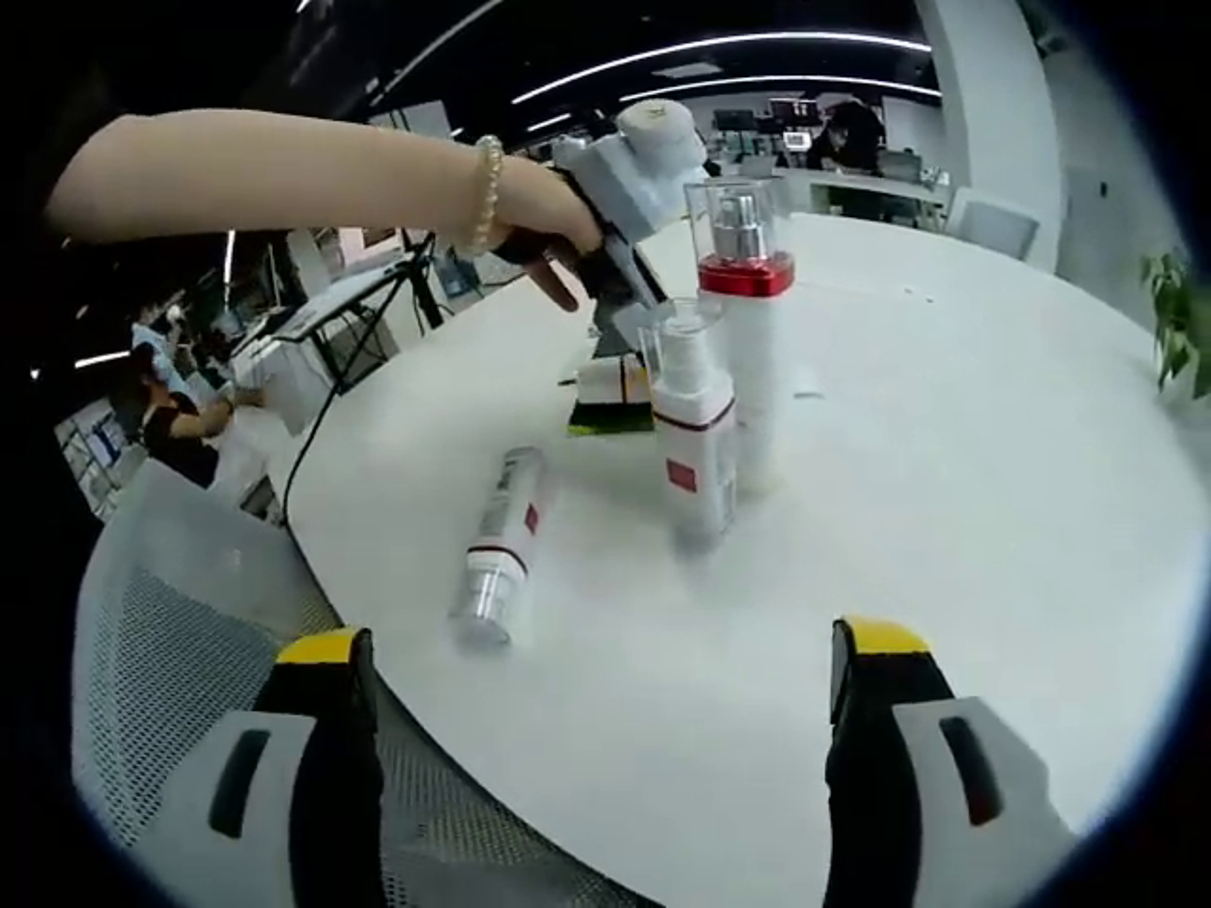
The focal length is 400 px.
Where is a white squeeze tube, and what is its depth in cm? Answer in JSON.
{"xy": [502, 549], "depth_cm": 19.8}
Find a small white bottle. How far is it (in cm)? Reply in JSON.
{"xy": [691, 383], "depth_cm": 14.2}
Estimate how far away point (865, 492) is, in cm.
19.9
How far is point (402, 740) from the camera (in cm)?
15.2
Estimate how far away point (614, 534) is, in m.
0.23
